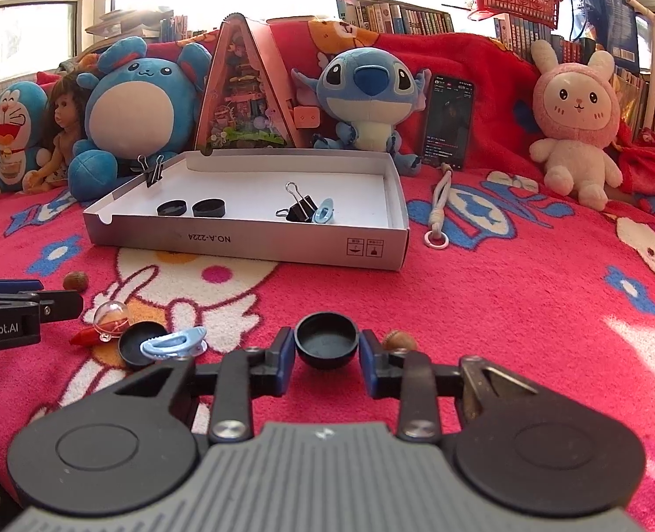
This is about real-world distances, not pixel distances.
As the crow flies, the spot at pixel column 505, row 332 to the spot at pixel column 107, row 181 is 49.3 centimeters.
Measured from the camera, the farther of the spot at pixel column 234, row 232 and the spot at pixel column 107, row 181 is the spot at pixel column 107, row 181.
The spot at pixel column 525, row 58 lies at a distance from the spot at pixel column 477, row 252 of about 48.3 centimeters.
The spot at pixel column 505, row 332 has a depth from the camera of 19.1 centimeters.
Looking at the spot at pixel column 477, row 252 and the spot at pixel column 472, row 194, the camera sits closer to the spot at pixel column 477, row 252.
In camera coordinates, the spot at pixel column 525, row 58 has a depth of 44.4 centimeters.
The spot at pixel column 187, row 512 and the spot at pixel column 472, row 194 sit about 43.4 centimeters from each other.
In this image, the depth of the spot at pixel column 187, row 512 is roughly 3.5 centimeters.
